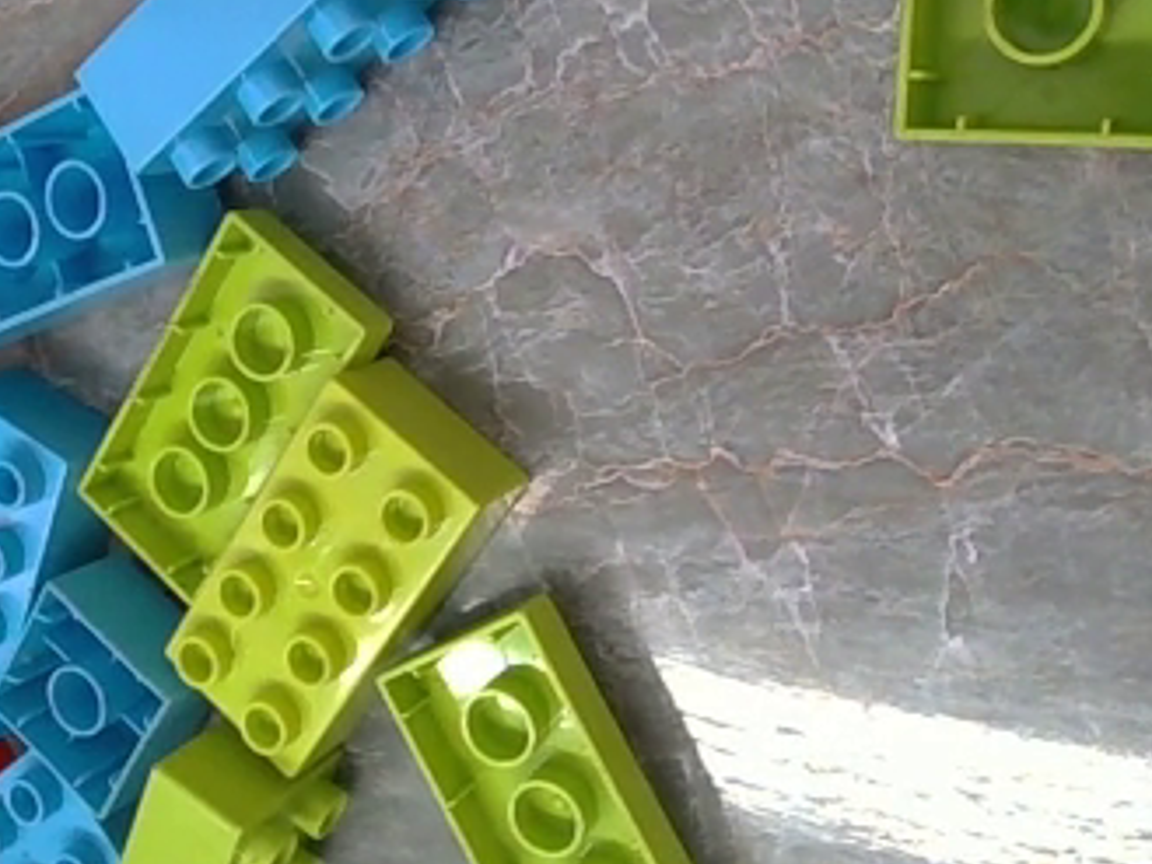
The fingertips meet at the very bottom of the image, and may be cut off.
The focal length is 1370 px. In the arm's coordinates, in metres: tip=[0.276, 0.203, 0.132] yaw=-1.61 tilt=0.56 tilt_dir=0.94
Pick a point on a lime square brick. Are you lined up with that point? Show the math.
Lime square brick: at (1052, 1)
Going straight down, the gripper lands at: (896, 473)
Offset right in the image ≈ 0.020 m
Offset up in the image ≈ 0.064 m
Image right, in the arm's axes = (cos(yaw), sin(yaw)) = (cos(-1.61), sin(-1.61)) = (-0.039, -0.999)
Image up, in the arm's axes = (-sin(yaw), cos(yaw)) = (0.999, -0.039)
Move = offset right × image right + offset up × image up = 0.020 × (-0.039, -0.999) + 0.064 × (0.999, -0.039) = (0.063, -0.022) m
New position = tip + move = (0.276, 0.203) + (0.063, -0.022) = (0.339, 0.181) m
Length of the move = √(0.063² + (-0.022)²) = 0.067 m
Lined up (within 0.02 m)? 0.067 ≥ 0.02, so no
